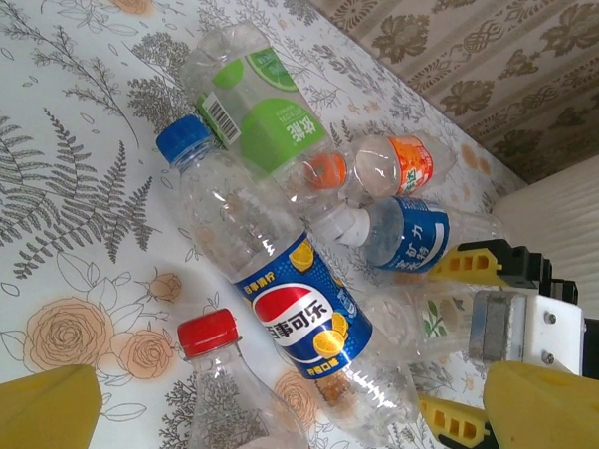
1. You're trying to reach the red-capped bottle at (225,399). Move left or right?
left
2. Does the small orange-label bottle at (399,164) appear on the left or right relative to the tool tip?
right
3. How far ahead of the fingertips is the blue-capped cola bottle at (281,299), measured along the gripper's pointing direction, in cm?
approx. 11.4 cm
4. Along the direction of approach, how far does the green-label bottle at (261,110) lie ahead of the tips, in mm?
approx. 192 mm
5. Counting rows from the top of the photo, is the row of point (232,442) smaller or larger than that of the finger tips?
larger
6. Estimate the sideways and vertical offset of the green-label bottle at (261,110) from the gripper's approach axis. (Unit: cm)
1.7 cm left / 3.8 cm up
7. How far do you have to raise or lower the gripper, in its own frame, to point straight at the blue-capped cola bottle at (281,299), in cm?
5.5 cm down
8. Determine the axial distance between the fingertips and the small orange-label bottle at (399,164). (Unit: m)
approx. 0.257 m
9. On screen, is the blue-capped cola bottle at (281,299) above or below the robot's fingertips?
above
